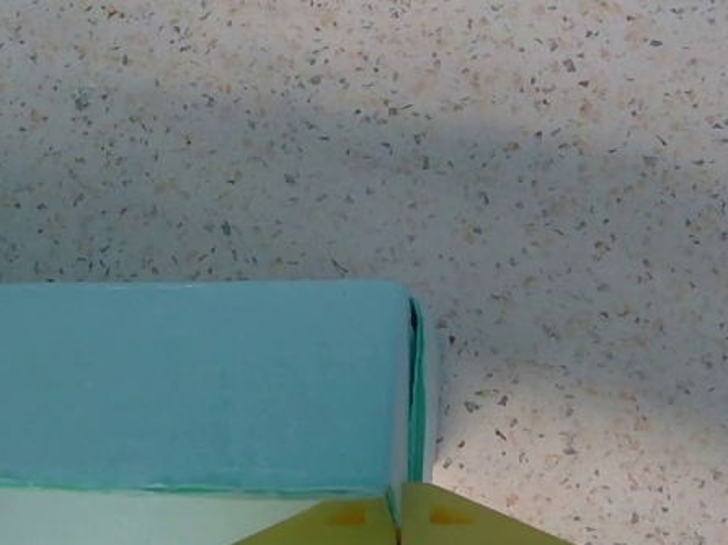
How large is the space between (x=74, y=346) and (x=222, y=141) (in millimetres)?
133

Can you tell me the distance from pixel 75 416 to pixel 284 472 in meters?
0.032

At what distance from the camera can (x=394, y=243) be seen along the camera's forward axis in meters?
0.204

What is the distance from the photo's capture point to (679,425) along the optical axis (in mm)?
184

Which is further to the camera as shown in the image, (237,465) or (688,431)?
(688,431)

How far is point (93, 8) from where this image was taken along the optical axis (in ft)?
0.765

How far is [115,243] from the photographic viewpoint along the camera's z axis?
8.59 inches

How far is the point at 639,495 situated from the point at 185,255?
160 millimetres

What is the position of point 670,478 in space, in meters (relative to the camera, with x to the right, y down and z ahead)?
(0.090, 0.061, 0.182)

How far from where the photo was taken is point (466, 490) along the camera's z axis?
0.190 meters

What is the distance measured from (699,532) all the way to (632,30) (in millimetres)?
156

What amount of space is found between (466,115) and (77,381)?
0.498 ft

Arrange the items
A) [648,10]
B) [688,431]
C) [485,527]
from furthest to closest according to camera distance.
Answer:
[648,10], [688,431], [485,527]

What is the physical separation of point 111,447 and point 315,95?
0.155 metres

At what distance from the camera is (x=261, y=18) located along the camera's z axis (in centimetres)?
22.3

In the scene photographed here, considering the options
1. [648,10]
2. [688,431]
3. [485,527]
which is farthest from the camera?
[648,10]

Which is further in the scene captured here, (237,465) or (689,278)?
(689,278)

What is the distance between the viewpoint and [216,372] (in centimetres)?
9.2

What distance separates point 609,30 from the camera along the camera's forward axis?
204 millimetres

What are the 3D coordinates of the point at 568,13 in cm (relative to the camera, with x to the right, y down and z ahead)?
(6.7, -8.5, 20.7)

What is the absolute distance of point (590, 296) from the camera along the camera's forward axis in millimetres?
193

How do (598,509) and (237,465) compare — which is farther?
(598,509)

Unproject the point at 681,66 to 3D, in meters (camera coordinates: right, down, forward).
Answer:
(0.101, -0.066, 0.199)
